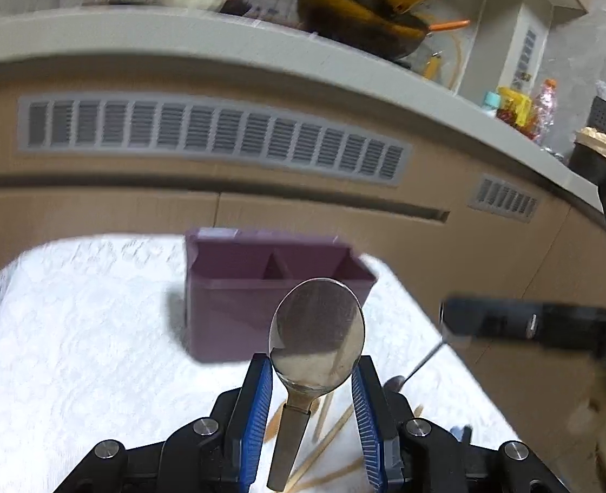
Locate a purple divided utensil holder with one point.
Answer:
[270, 281]

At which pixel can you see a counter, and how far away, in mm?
[146,39], 293 mm

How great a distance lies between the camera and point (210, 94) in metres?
0.378

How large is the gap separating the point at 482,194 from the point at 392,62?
1.158 ft

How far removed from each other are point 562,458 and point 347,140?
1.018m

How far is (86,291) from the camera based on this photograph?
1.120ft

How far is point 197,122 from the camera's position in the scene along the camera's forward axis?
0.390 meters

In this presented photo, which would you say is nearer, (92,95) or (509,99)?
(92,95)

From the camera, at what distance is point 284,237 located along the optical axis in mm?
363

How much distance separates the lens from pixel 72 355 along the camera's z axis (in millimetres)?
263

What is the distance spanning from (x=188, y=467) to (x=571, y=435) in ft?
3.414

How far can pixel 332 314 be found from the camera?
0.123 metres

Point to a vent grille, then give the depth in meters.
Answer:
[210, 139], 0.408 meters

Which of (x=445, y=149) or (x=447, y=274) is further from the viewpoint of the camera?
(x=447, y=274)

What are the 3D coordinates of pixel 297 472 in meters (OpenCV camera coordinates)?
(-0.006, 0.188, 0.233)

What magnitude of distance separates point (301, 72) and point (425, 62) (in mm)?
773

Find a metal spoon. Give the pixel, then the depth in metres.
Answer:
[315, 327], 0.122 metres

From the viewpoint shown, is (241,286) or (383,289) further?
(383,289)

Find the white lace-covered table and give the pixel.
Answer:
(80,341)

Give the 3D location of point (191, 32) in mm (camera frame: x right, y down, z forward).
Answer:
(-127, -246, 308)

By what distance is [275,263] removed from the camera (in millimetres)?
348

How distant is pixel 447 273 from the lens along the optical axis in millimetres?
717
